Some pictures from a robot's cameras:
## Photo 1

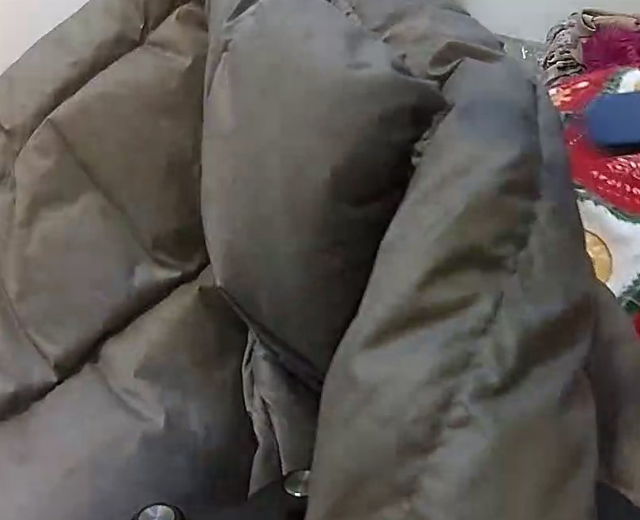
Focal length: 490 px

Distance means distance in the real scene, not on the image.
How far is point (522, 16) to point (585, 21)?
Roughly 0.54 meters.
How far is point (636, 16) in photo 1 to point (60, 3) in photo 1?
Roughly 1.97 meters.
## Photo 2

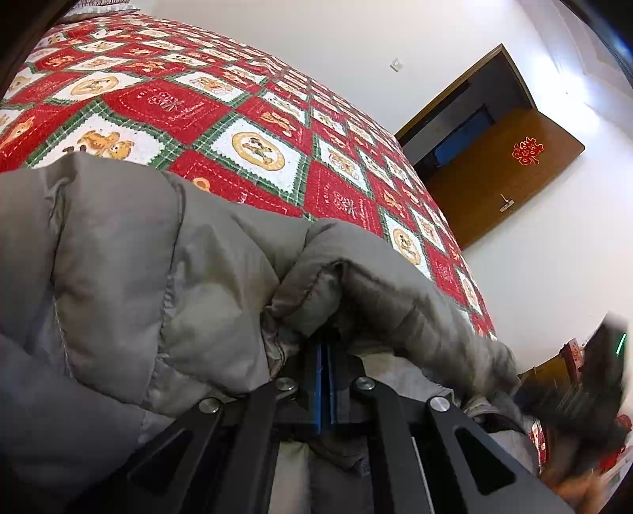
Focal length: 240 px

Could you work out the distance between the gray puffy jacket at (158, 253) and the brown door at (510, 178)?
Roughly 2.28 meters.
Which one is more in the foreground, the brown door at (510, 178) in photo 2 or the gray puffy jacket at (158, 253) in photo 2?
The gray puffy jacket.
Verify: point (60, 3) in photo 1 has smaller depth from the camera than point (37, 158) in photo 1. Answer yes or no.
No.
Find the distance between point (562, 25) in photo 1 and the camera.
Roughly 1.34 meters.
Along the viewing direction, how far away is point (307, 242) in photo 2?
Roughly 0.12 meters.
